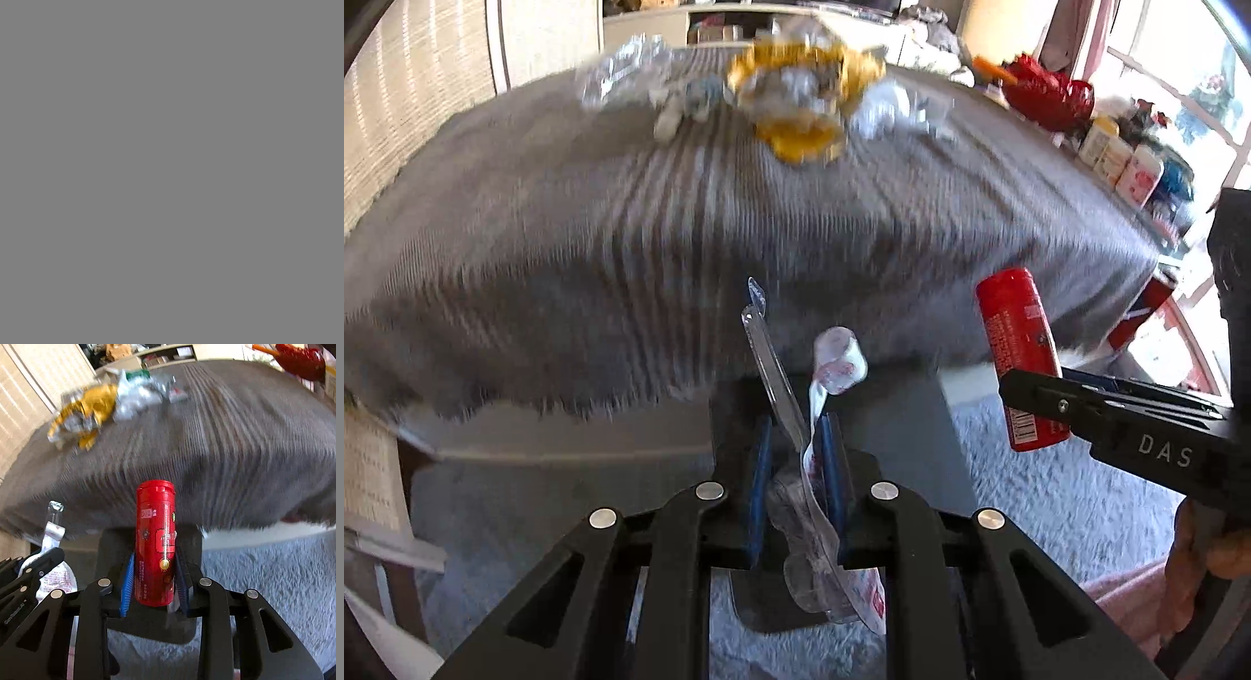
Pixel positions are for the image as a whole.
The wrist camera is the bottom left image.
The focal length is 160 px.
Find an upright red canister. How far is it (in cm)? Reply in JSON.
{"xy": [155, 540], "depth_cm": 9.7}
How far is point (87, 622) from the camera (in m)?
0.050
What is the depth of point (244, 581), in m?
0.363
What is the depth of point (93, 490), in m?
0.147
